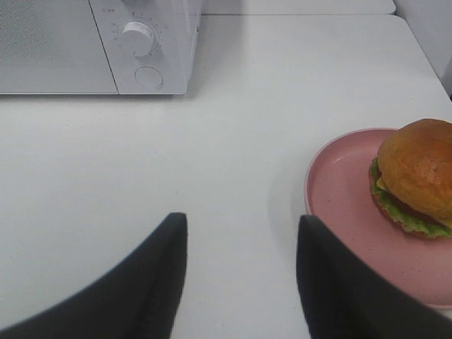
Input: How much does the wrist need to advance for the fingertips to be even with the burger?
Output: approximately 20.1 centimeters
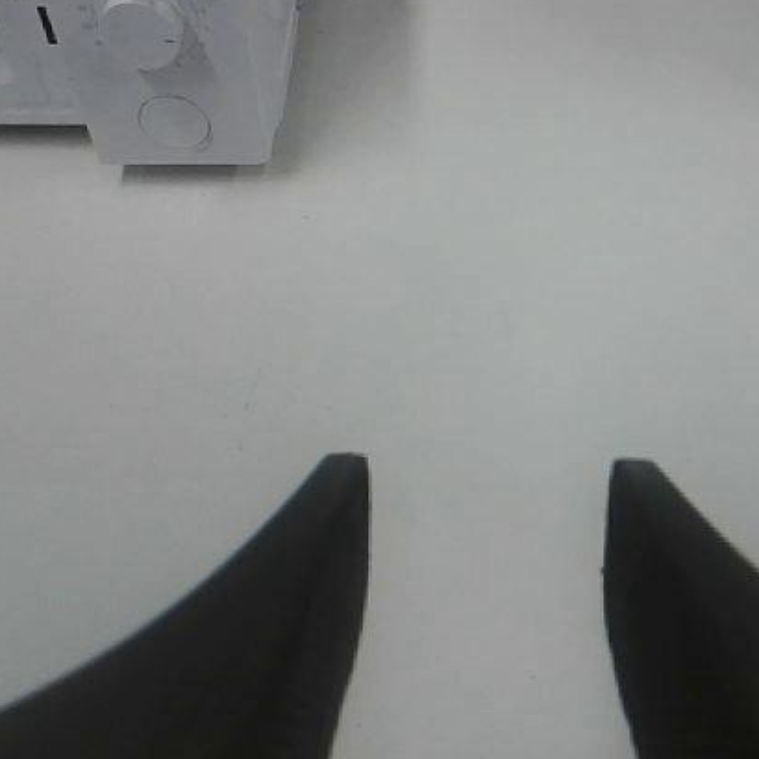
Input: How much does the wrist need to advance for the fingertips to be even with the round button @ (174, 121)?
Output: approximately 39.0 centimeters
